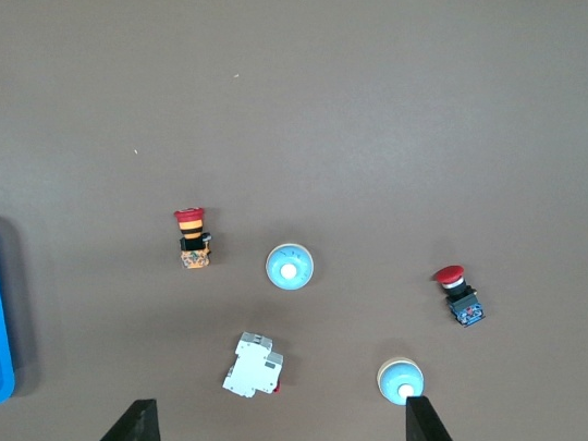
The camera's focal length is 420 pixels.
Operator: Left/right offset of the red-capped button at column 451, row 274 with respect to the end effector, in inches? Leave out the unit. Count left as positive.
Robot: -8.0
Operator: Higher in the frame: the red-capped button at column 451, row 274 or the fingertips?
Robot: the red-capped button at column 451, row 274
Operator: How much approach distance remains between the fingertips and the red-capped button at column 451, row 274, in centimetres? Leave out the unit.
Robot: 39.1
